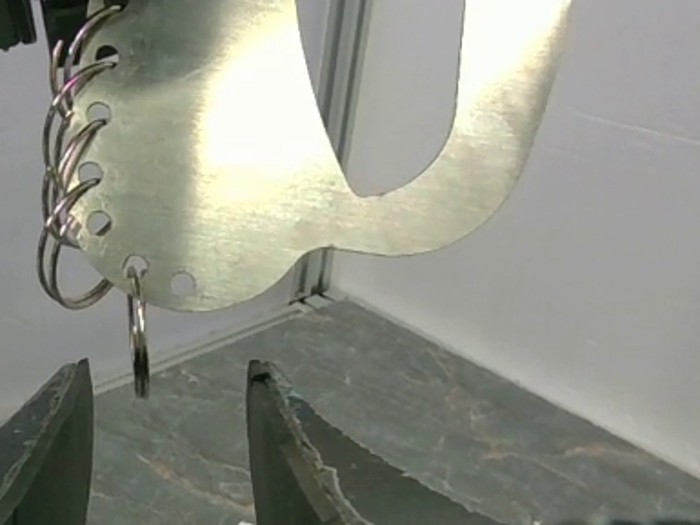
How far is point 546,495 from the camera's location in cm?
60.9

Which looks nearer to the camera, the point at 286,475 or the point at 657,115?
the point at 286,475

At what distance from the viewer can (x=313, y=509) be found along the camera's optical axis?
82mm

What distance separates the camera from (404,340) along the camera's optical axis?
0.788 metres

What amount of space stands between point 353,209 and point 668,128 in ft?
1.900

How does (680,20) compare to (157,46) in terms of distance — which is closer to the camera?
(157,46)

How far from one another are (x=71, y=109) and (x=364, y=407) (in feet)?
1.872

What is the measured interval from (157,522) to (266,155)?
0.436m

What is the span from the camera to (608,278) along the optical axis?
27.95 inches

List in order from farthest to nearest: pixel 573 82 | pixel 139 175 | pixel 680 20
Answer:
1. pixel 573 82
2. pixel 680 20
3. pixel 139 175

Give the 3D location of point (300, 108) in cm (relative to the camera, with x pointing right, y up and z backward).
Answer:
(-0.9, 2.6, -13.2)

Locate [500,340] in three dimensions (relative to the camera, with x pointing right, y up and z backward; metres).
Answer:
(0.136, -0.074, -0.783)

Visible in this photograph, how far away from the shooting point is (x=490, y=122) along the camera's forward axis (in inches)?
5.63

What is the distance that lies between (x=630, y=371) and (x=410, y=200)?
625 millimetres

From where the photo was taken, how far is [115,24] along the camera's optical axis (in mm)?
126

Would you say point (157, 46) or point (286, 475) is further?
point (157, 46)

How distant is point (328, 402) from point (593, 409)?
0.228 metres

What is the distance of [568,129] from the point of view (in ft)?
2.309

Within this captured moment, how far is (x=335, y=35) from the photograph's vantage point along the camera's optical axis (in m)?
0.788

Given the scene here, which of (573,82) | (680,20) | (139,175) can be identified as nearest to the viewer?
(139,175)

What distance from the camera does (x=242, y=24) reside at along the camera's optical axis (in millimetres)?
130

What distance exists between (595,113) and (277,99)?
599 mm

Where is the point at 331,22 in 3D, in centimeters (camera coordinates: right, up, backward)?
(-2.1, 23.2, -78.1)
